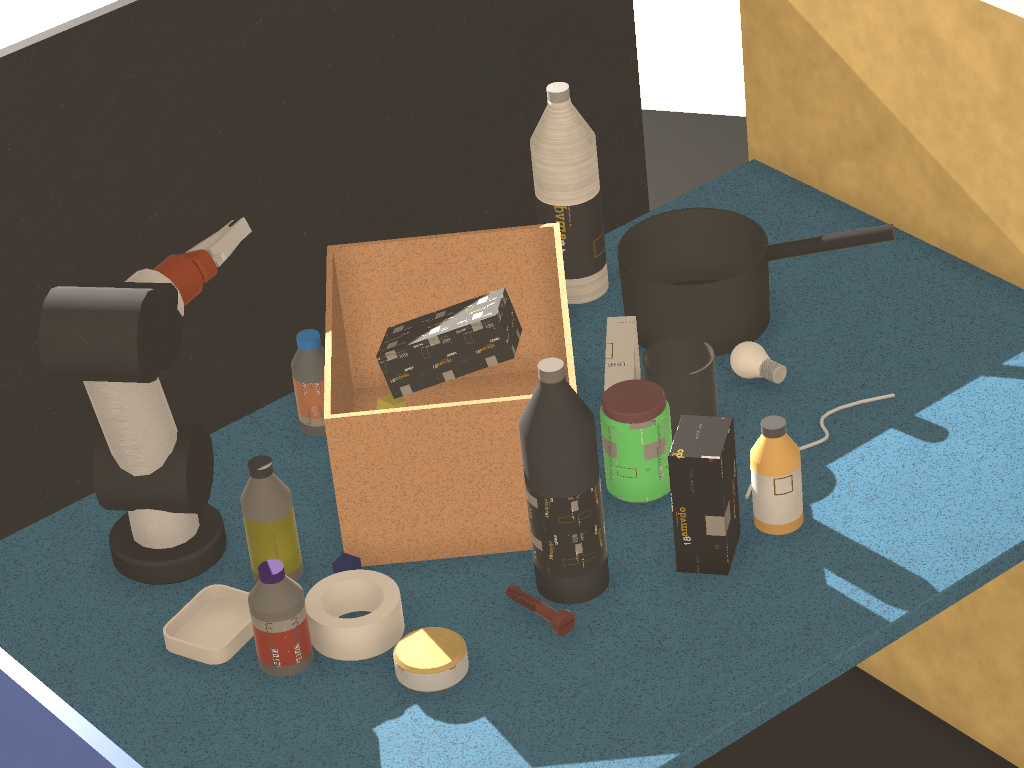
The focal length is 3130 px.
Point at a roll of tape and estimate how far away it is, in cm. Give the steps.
Pixel: (358, 630)
Edge pixels: (308, 622), (401, 608)
Span in the image = √((401 − 308)² + (622 − 608)²) = 94 px
Real span ≈ 10.9 cm
Depth = focal length × real span / span in the image = 3130 × 10.9 / 94 = 362.9 cm
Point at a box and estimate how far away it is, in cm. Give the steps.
Pixel: (449, 343)
Edge pixels: (380, 366), (517, 320)
Span in the image = √((517 − 380)² + (366 − 320)²) = 145 px
Real span ≈ 18.2 cm
Depth = focal length × real span / span in the image = 3130 × 18.2 / 145 = 392.9 cm
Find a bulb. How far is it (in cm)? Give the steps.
Pixel: (756, 363)
Edge pixels: (735, 348), (776, 383)
Span in the image = √((776 − 735)² + (383 − 348)²) = 54 px
Real span ≈ 7.0 cm
Depth = focal length × real span / span in the image = 3130 × 7.0 / 54 = 405.7 cm
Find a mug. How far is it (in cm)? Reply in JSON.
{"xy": [683, 376], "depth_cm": 390.5}
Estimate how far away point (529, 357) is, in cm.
411.9
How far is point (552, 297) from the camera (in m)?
4.070
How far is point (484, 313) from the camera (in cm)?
386.1
